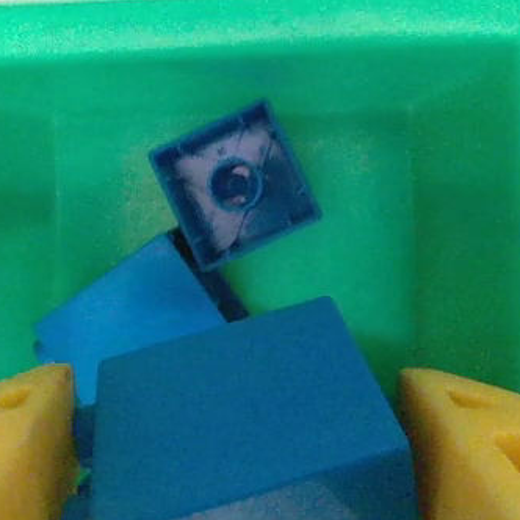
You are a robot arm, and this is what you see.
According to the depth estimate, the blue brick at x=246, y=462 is 7 cm from the camera.
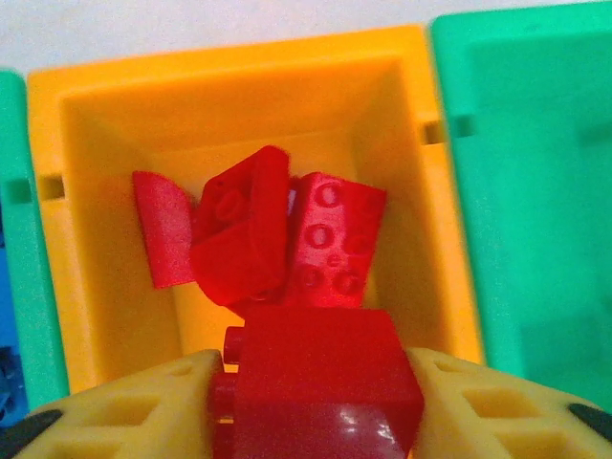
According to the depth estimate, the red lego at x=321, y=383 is 8 cm from the camera.
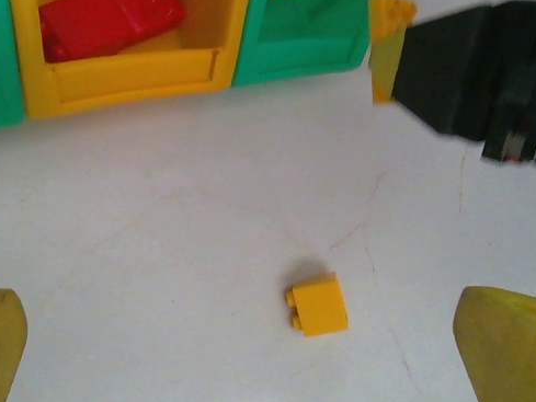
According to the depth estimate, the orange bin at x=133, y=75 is 23 cm from the camera.
